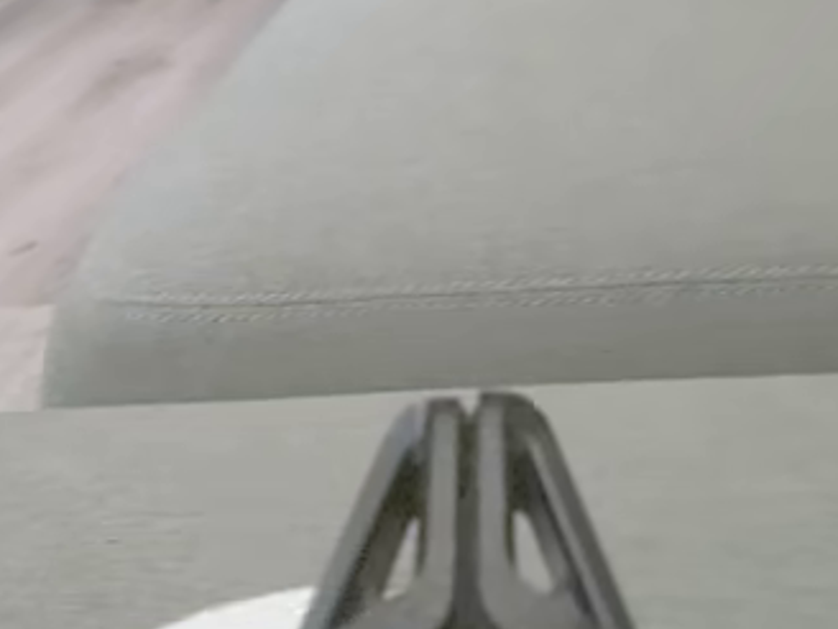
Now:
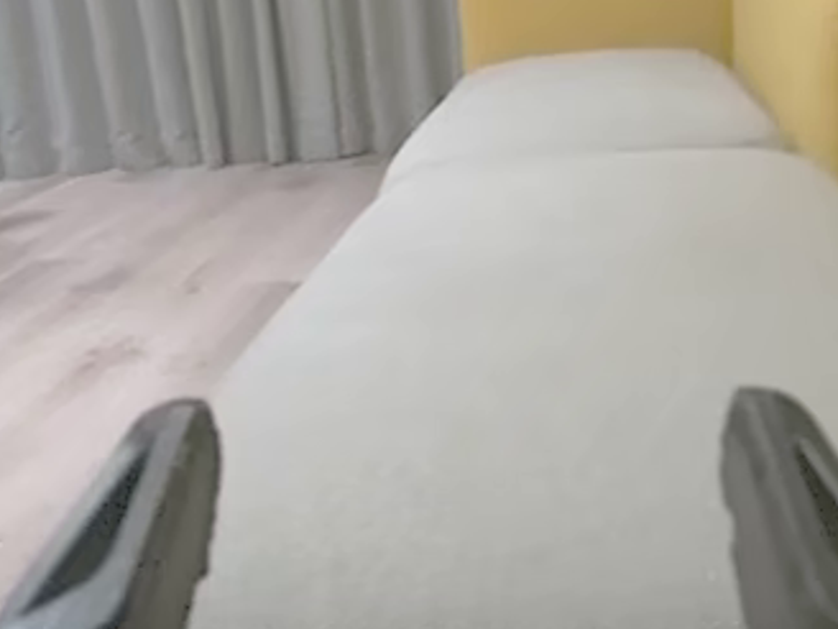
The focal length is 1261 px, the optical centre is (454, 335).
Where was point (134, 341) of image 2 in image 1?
[160, 50]
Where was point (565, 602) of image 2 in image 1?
[632, 236]
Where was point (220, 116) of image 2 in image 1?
out of view
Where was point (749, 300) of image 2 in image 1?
out of view
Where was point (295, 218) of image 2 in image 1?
out of view
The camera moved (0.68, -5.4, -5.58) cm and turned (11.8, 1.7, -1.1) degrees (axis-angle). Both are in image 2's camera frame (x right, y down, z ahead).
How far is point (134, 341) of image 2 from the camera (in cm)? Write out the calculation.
Match in image 1: (160, 50)
Lens distortion: small
With the camera's turn undone = (160, 50) rotated by (-11.8, -1.7, 1.1) degrees = (131, 308)
Shift in y = 308 - 341 = -33 px
Pixels from centre = 308 - 335 = -27 px
Depth = (focal length * move down - pixels from centre * move ahead) / shift = (1261 * (-5.4) - (-27) * (-5.58)) / (-33) = (-6809.4 - 150.66) / (-33) = -6960.06 / (-33) = 210.9 cm
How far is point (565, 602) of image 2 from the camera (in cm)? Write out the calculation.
Match in image 1: (632, 236)
Lens distortion: small
With the camera's turn undone = (632, 236) rotated by (-11.8, -1.7, 1.1) degrees = (594, 500)
Shift in y = 500 - 602 = -102 px
Pixels from centre = 500 - 335 = 165 px
Depth = (focal length * move down - pixels from centre * move ahead) / shift = (1261 * (-5.4) - 165 * (-5.58)) / (-102) = (-6809.4 - (-920.7)) / (-102) = -5888.7 / (-102) = 57.7 cm
